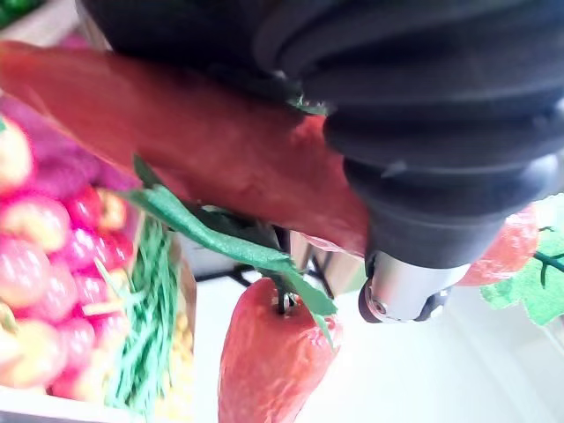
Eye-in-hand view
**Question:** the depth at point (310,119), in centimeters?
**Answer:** Around 8.1 centimeters

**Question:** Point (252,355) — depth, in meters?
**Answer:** Around 0.120 meters

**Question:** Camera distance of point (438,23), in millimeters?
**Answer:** Around 44 millimeters

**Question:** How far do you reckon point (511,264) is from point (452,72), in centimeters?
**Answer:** Around 11.6 centimeters

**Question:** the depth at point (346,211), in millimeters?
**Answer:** Around 88 millimeters

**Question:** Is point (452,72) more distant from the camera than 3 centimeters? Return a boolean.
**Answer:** True

